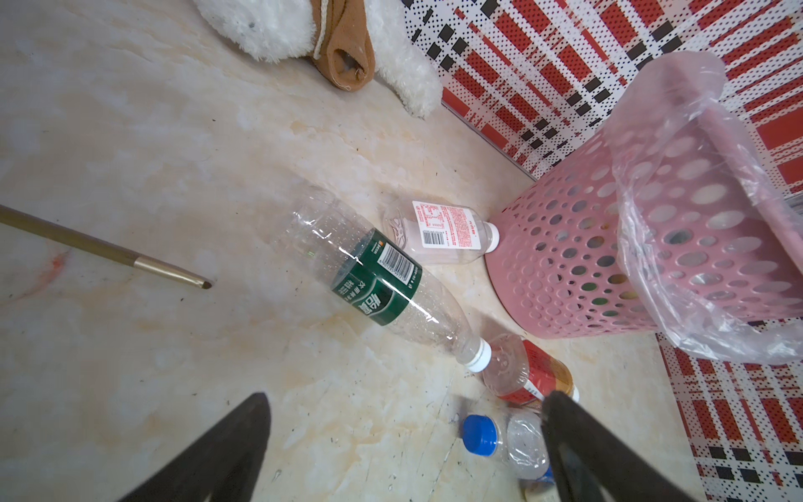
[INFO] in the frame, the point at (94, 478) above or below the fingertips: Below.
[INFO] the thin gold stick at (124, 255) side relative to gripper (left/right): Left.
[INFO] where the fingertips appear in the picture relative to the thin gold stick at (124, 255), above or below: Below.
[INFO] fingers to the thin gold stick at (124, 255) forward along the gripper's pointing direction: 10.0 centimeters.
